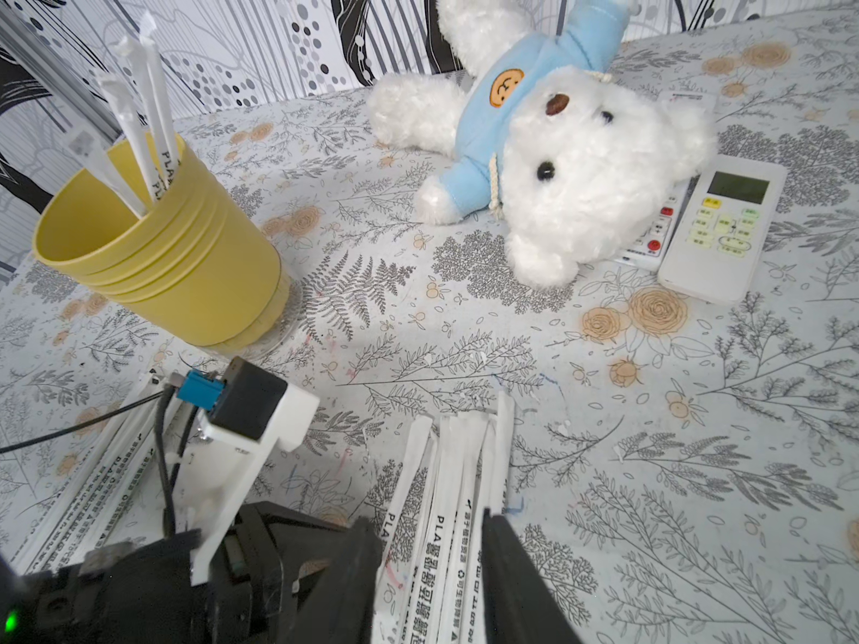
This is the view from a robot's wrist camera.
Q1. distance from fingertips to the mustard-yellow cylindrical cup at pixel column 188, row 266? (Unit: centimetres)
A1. Distance is 24.4 centimetres.

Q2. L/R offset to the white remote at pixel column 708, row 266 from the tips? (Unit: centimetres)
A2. 20.0 centimetres to the right to line up with the white remote at pixel column 708, row 266.

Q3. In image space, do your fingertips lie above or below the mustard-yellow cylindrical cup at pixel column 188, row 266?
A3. In the picture, the fingertips are below the mustard-yellow cylindrical cup at pixel column 188, row 266.

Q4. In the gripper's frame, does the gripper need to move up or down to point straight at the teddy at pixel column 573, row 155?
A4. For pointing at the teddy at pixel column 573, row 155, the required vertical shift in the end effector's frame is up.

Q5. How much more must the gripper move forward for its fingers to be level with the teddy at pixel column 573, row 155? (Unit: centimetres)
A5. Approximately 19.8 centimetres.

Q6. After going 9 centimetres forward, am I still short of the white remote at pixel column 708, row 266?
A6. yes

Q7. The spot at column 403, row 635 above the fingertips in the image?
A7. No.

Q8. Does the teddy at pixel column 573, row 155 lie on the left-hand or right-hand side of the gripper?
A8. The answer is right.

